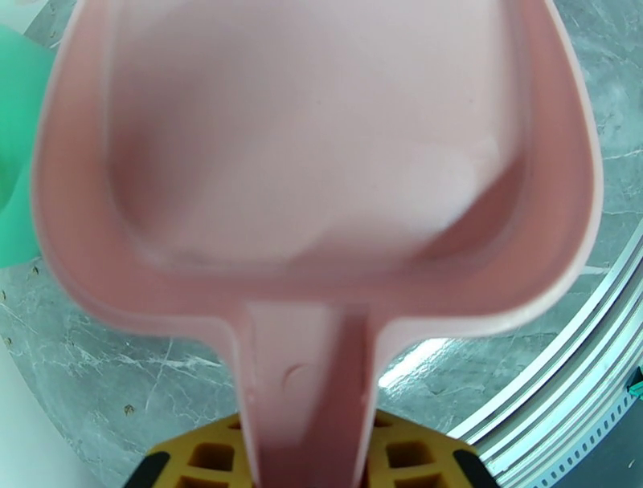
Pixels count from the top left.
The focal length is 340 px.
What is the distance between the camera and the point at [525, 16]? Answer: Roughly 2.6 in from the viewpoint.
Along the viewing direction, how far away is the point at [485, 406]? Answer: Roughly 8.5 in.
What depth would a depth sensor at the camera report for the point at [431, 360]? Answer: About 8.6 in from the camera.
